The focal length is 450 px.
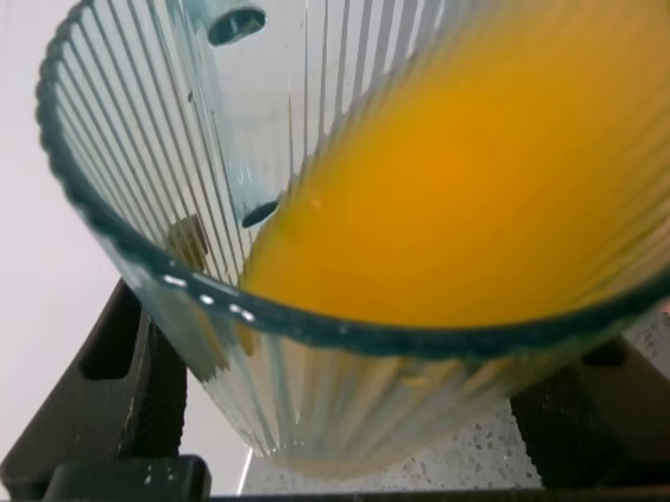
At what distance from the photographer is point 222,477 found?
41.6 cm

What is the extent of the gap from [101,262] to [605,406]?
0.330m

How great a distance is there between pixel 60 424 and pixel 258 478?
1.273 ft

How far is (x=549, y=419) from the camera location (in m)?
0.082

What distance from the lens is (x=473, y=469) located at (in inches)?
8.98

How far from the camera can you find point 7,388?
313 millimetres

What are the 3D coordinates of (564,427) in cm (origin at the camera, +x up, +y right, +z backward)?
(-2.9, 3.8, -7.8)

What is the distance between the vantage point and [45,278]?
0.307m

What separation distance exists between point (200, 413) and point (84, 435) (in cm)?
35.8

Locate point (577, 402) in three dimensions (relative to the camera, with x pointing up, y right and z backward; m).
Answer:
(-0.024, 0.038, -0.075)

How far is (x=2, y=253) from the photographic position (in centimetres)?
29.2

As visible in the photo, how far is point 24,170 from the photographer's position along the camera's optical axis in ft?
0.938

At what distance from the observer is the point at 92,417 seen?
0.204 ft

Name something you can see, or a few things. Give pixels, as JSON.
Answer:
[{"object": "cup", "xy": [141, 166]}]
